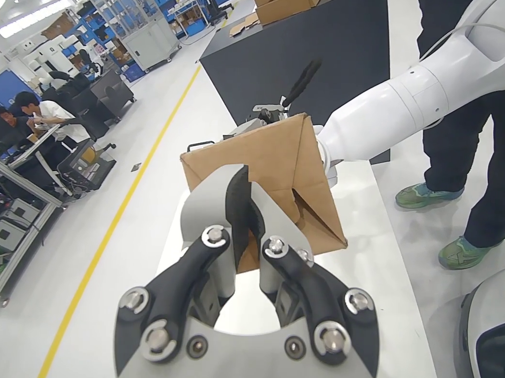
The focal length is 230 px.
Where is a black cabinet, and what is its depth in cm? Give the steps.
Position in the image: (323, 35)
Edges: (222, 99), (388, 22)
Size in the image = √((388 − 222)² + (99 − 22)²) = 183 px
True size ≈ 72.2 cm
Depth = focal length × true size / size in the image = 230 × 72.2 / 183 = 90.7 cm
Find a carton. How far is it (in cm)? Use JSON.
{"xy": [280, 155], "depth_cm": 13.3}
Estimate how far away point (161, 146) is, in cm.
265.9
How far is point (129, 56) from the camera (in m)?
5.298
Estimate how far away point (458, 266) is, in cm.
85.7
